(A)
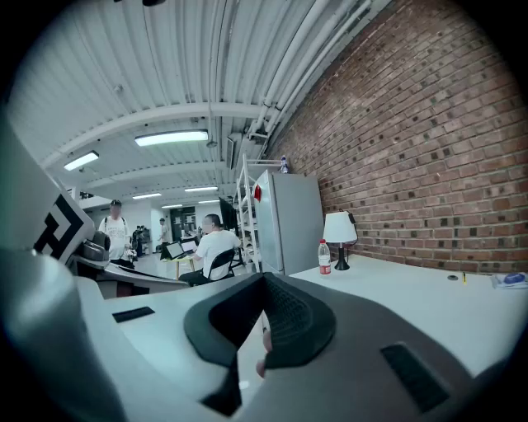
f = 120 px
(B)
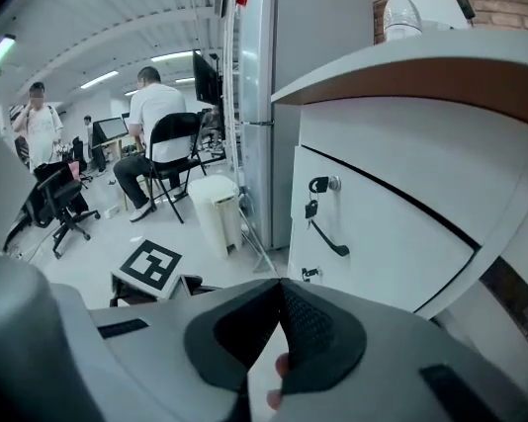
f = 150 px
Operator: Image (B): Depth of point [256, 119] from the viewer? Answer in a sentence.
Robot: The depth of point [256, 119] is 0.48 metres.
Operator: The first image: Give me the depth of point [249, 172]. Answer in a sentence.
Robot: From where the picture was taken, point [249, 172] is about 1.84 metres away.
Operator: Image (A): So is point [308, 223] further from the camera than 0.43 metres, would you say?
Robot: Yes
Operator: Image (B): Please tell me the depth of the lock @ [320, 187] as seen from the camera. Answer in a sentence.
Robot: The distance between the lens and the lock @ [320, 187] is 0.16 metres.
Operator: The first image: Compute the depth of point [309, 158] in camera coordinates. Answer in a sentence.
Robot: Point [309, 158] appears at a camera distance of 1.30 metres.
